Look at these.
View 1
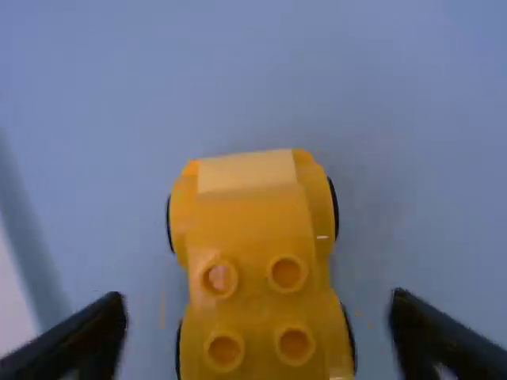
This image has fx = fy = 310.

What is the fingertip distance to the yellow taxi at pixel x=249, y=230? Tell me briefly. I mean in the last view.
About 1.0 in from the yellow taxi at pixel x=249, y=230.

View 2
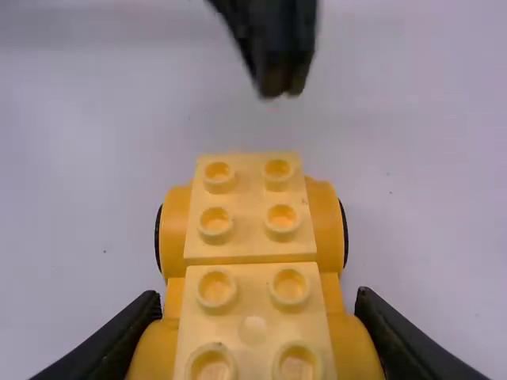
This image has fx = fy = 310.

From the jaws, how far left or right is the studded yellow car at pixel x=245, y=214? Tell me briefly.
Roughly 0.1 in to the left.

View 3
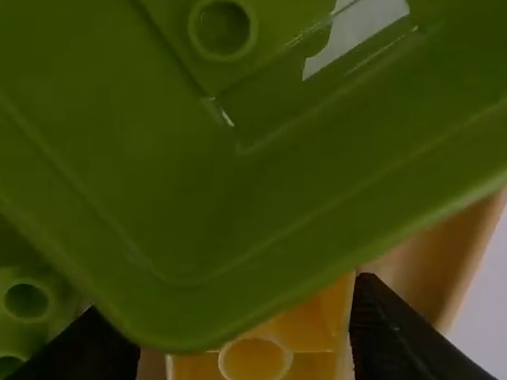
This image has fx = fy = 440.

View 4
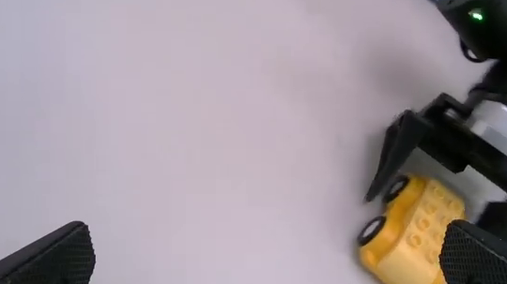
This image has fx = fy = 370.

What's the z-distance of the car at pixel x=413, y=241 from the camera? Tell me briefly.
About 9.9 in from the camera.

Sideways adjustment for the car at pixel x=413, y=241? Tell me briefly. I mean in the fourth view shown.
Something like 3.9 in to the right.

